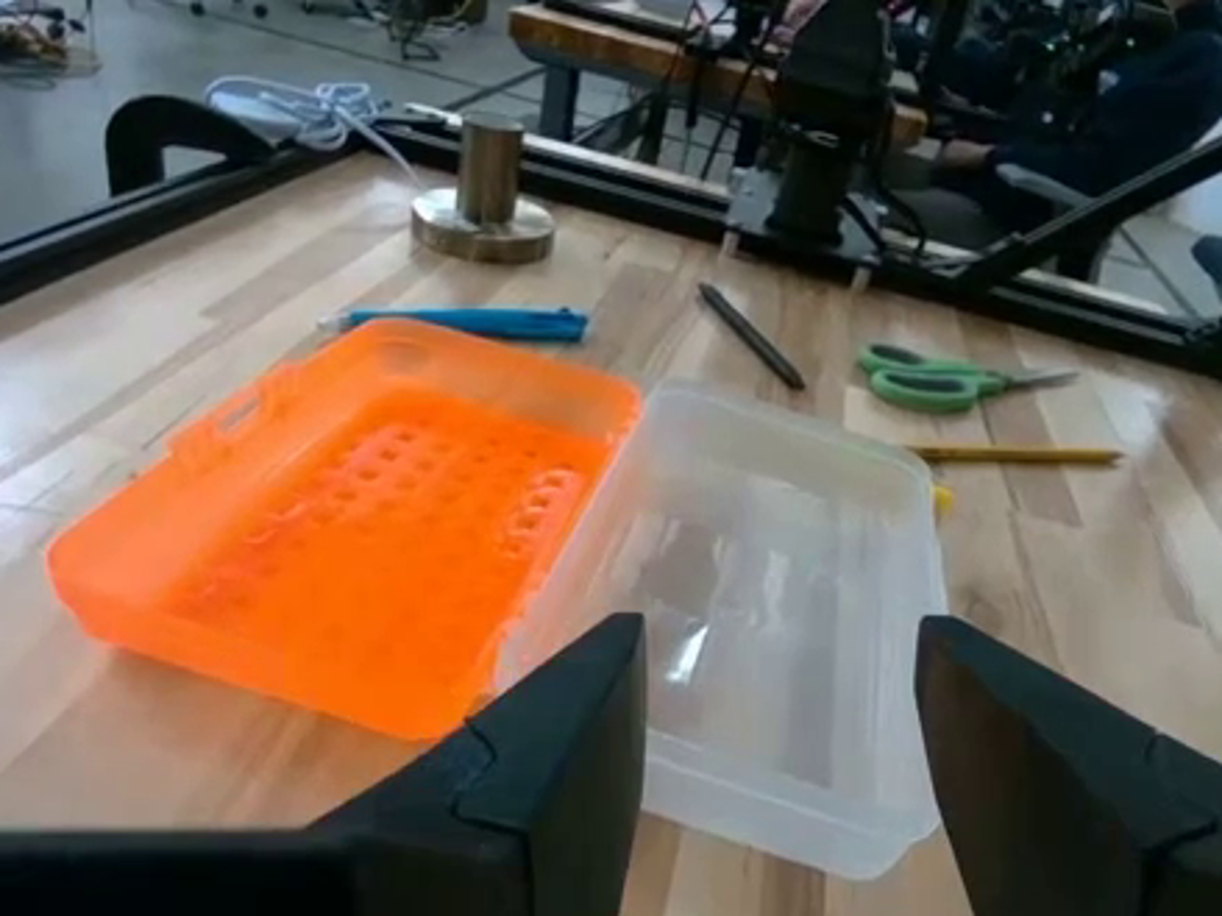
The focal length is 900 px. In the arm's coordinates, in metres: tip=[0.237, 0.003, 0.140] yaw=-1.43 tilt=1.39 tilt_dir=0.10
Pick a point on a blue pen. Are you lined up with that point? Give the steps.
Blue pen: at (530, 327)
Going straight down, the gripper lands: below the picture
Error right in the picture: about -0.091 m
Error up in the picture: about 0.406 m
Picture right, in the arm's axes = (cos(yaw), sin(yaw)) = (cos(-1.43), sin(-1.43)) = (0.140, -0.990)
Picture up, in the arm's axes = (-sin(yaw), cos(yaw)) = (0.990, 0.140)
Move = error right * picture right + error up * picture up = -0.091 * (0.140, -0.990) + 0.406 * (0.990, 0.140) = (0.389, 0.147) m
New position = tip + move = (0.237, 0.003) + (0.389, 0.147) = (0.626, 0.150) m
Distance to move = sqrt(0.389^2 + 0.147^2) = 0.416 m
Lined up (within 0.02 m)? 0.416 >= 0.02, so no
